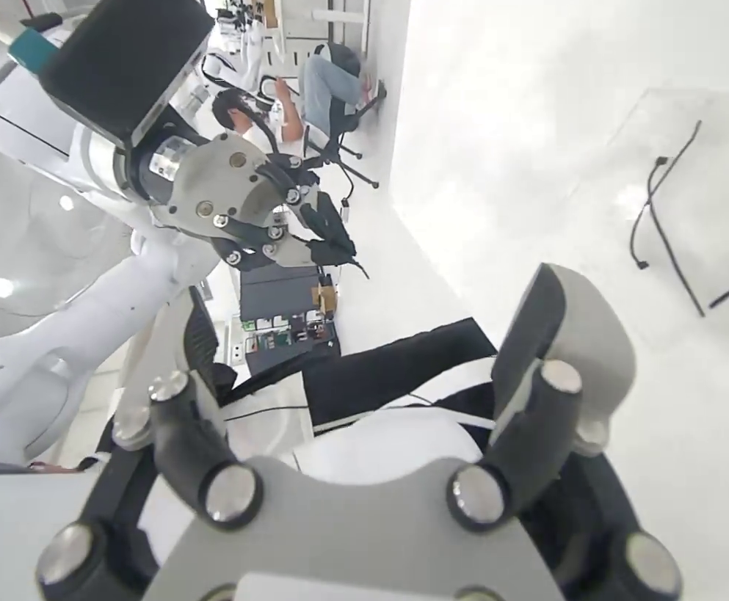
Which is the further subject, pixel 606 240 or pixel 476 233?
pixel 476 233

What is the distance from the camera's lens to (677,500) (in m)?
0.212

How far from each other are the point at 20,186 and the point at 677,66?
6270mm

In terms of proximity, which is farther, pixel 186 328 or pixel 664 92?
pixel 664 92

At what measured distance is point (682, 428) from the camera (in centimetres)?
20.0

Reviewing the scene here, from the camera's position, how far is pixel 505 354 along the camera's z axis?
0.099 metres

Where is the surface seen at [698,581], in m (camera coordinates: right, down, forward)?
(0.192, 0.159, 0.209)

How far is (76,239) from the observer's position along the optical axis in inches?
178.56

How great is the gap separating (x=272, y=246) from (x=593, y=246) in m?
0.219

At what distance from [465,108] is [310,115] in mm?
2237

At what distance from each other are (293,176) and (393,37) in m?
2.328

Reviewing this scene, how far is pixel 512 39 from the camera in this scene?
25.2cm

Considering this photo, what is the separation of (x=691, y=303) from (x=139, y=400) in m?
0.254

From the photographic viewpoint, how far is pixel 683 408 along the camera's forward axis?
0.198m

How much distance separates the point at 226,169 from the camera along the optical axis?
0.199 meters

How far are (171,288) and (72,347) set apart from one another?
0.131m

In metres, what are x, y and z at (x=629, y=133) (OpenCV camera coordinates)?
(0.160, -0.101, 0.187)

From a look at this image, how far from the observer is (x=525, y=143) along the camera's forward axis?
0.859 feet

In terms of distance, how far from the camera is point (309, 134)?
237.5 cm

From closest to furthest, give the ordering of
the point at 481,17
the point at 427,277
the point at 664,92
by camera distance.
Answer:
the point at 664,92
the point at 481,17
the point at 427,277

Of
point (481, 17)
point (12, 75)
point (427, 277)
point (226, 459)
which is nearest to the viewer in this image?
point (226, 459)

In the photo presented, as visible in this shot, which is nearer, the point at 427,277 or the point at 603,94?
the point at 603,94

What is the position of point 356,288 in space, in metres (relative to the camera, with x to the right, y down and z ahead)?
(-0.095, -0.177, 3.808)
